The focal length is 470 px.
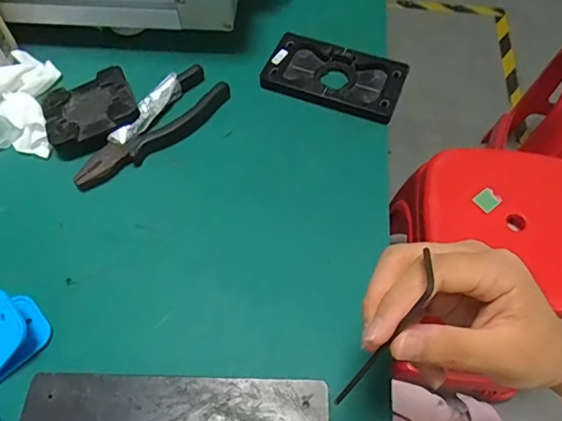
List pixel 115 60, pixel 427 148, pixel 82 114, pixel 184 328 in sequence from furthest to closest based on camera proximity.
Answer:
pixel 427 148, pixel 115 60, pixel 82 114, pixel 184 328

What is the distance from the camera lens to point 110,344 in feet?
1.04

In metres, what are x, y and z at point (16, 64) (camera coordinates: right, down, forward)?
(-0.255, -0.140, 0.450)

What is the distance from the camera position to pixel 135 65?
0.47 m

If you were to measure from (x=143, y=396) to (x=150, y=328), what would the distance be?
0.158 ft

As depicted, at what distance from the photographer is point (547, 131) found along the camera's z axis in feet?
3.58

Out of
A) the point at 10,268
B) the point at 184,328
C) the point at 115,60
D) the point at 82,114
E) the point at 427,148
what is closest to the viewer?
the point at 184,328

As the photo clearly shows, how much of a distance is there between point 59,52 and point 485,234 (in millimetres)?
608

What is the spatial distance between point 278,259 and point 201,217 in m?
0.07

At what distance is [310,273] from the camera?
0.35m

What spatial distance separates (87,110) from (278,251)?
0.22 m

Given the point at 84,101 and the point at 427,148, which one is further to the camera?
the point at 427,148

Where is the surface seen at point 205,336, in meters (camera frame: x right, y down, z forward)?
(-0.053, 0.088, 0.325)

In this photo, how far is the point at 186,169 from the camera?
406 mm

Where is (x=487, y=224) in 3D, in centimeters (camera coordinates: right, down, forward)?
(30.8, 2.0, 69.9)

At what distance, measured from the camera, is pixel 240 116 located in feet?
1.42

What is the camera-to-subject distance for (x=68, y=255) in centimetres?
36.8

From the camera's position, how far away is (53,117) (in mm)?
413

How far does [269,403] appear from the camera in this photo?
0.957 feet

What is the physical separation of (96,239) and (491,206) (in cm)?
55.9

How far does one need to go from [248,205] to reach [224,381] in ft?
0.48

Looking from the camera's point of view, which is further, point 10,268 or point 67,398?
point 10,268

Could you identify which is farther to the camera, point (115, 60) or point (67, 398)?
point (115, 60)
